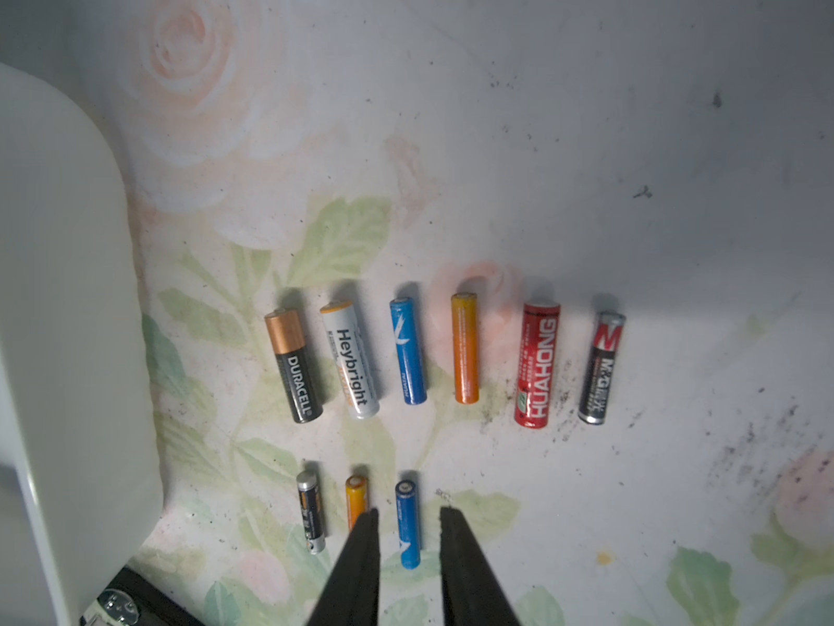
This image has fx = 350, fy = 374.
the small orange battery at x=464, y=301 depth estimate: 5.4 inches
distance from camera to the blue battery at x=401, y=307: 5.6 inches
the red battery at x=540, y=324 left-right relation to gripper: right
